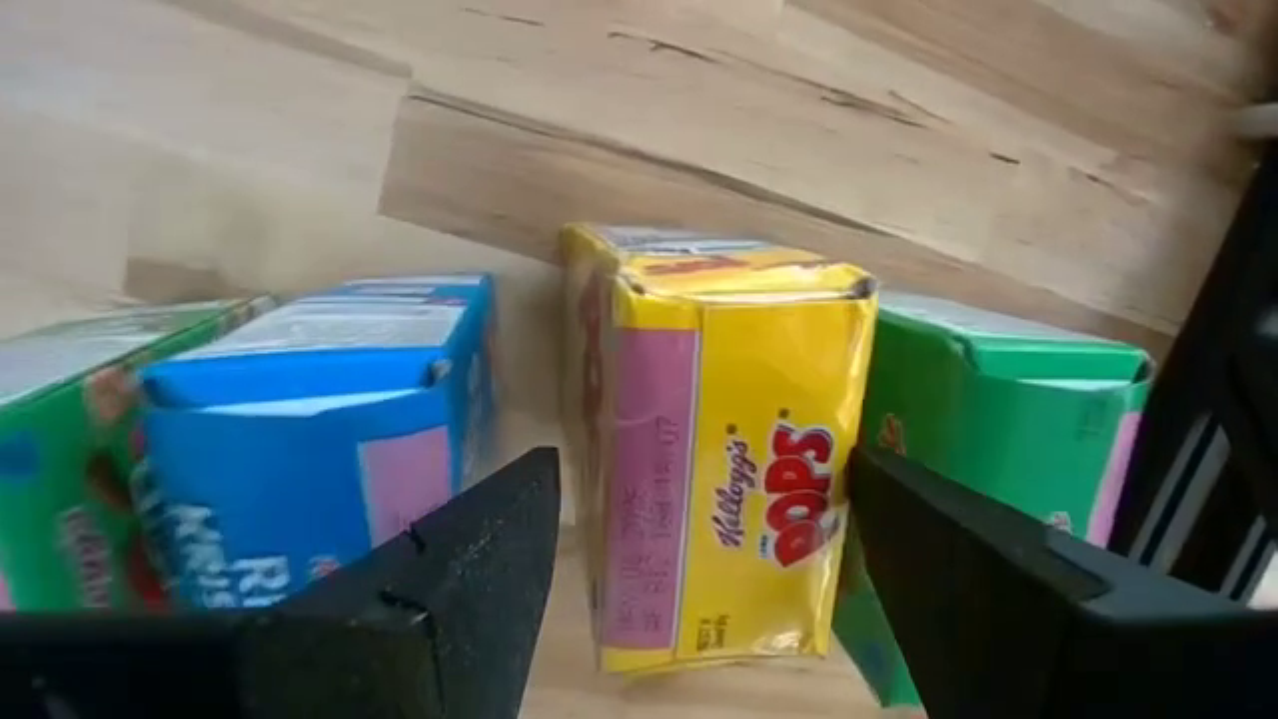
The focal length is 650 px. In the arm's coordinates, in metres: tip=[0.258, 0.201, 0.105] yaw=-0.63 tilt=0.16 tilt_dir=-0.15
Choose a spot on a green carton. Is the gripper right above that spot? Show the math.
Green carton: at (1005, 398)
Going straight down, the gripper lands at: (714, 471)
Error right in the picture: about 0.047 m
Error up in the picture: about 0.013 m
Picture right, in the arm's axes = (cos(yaw), sin(yaw)) = (cos(-0.63), sin(-0.63)) = (0.808, -0.589)
Picture up, in the arm's axes = (-sin(yaw), cos(yaw)) = (0.589, 0.808)
Move = error right * picture right + error up * picture up = 0.047 * (0.808, -0.589) + 0.013 * (0.589, 0.808) = (0.046, -0.017) m
New position = tip + move = (0.258, 0.201) + (0.046, -0.017) = (0.304, 0.184) m
Distance to move = sqrt(0.046^2 + (-0.017)^2) = 0.049 m
Lined up (within 0.02 m)? 0.049 >= 0.02, so no
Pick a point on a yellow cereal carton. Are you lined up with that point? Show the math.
Yellow cereal carton: at (721, 322)
Going straight down, the gripper lands at: (714, 471)
Error right in the picture: about -0.001 m
Error up in the picture: about 0.027 m
Picture right, in the arm's axes = (cos(yaw), sin(yaw)) = (cos(-0.63), sin(-0.63)) = (0.808, -0.589)
Picture up, in the arm's axes = (-sin(yaw), cos(yaw)) = (0.589, 0.808)
Move = error right * picture right + error up * picture up = -0.001 * (0.808, -0.589) + 0.027 * (0.589, 0.808) = (0.015, 0.022) m
New position = tip + move = (0.258, 0.201) + (0.015, 0.022) = (0.273, 0.223) m
Distance to move = sqrt(0.015^2 + 0.022^2) = 0.027 m
Lined up (within 0.02 m)? 0.027 >= 0.02, so no
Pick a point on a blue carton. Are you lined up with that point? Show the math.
Blue carton: at (316, 422)
Going straight down, the gripper lands at: (714, 471)
Error right in the picture: about -0.058 m
Error up in the picture: about 0.016 m
Picture right, in the arm's axes = (cos(yaw), sin(yaw)) = (cos(-0.63), sin(-0.63)) = (0.808, -0.589)
Picture up, in the arm's axes = (-sin(yaw), cos(yaw)) = (0.589, 0.808)
Move = error right * picture right + error up * picture up = -0.058 * (0.808, -0.589) + 0.016 * (0.589, 0.808) = (-0.037, 0.047) m
New position = tip + move = (0.258, 0.201) + (-0.037, 0.047) = (0.221, 0.248) m
Distance to move = sqrt((-0.037)^2 + 0.047^2) = 0.060 m
Lined up (within 0.02 m)? 0.060 >= 0.02, so no
